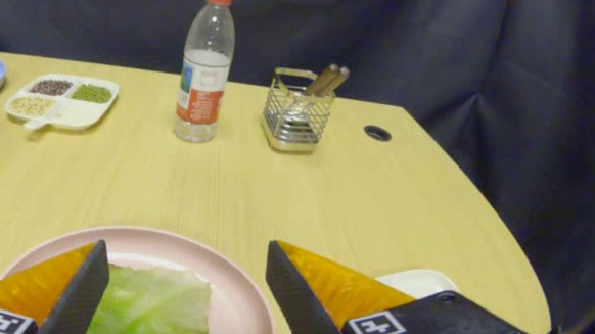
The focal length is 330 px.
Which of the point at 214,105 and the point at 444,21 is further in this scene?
the point at 444,21

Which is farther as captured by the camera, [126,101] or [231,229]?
[126,101]

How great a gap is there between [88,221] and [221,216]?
0.447ft

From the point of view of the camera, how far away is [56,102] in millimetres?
393

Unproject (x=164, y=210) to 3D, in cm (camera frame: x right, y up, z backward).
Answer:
(-13.3, -5.6, -31.7)

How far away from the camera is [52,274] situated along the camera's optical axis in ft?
0.313

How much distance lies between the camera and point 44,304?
7.6 cm

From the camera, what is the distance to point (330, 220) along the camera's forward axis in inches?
15.23

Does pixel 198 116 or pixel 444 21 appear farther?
pixel 444 21

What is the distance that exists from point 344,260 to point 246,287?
12.6 cm

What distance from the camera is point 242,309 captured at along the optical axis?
233mm

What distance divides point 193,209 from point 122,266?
120 millimetres

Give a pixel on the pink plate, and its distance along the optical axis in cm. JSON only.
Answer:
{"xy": [243, 322], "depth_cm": 22.5}

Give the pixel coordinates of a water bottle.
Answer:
(204,67)

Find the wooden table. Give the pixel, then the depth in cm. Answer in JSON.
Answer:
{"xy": [173, 179], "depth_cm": 36.4}

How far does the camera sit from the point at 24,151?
11.85 inches

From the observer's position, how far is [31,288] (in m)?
0.081

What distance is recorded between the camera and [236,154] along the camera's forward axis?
1.485ft

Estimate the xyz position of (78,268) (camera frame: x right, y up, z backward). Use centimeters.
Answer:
(-8.2, -5.3, -10.6)

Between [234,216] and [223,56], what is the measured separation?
22.1cm
